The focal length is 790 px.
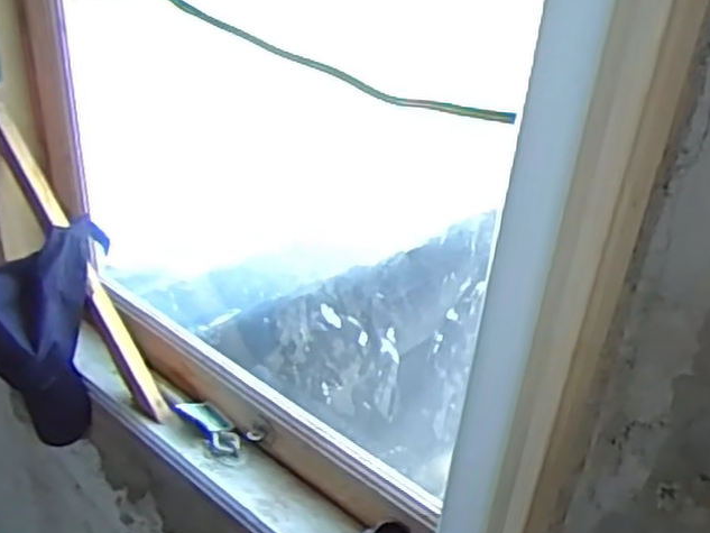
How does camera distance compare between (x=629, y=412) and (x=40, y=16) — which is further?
(x=40, y=16)

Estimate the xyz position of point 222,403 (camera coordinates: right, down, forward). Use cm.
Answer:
(-14.0, 14.5, 82.5)

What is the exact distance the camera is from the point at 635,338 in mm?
393

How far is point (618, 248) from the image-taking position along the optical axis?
348 millimetres

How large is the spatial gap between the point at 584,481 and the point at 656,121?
0.21 meters

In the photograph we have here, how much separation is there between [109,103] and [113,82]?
25 millimetres

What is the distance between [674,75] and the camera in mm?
314

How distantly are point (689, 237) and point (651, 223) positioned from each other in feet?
0.06

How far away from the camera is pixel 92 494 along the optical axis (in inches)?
36.02

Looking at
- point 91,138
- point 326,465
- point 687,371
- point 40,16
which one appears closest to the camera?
point 687,371

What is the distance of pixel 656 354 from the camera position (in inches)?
15.18

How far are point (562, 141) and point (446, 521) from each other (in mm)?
209

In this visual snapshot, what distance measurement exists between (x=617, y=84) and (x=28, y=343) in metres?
0.68

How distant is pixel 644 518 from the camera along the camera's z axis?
16.14 inches

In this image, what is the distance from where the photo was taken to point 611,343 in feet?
1.32

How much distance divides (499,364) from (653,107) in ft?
0.41

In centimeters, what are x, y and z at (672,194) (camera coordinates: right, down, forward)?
(13.7, -3.1, 35.9)

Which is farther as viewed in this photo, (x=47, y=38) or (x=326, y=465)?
(x=47, y=38)

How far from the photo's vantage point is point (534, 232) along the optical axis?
33.4 cm

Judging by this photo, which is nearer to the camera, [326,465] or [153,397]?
[326,465]

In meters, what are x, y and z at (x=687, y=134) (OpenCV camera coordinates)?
(0.137, -0.054, 0.345)

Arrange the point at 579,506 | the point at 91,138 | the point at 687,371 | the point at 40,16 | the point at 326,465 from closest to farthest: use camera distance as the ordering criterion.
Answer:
1. the point at 687,371
2. the point at 579,506
3. the point at 326,465
4. the point at 40,16
5. the point at 91,138

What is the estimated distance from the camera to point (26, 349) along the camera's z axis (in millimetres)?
802
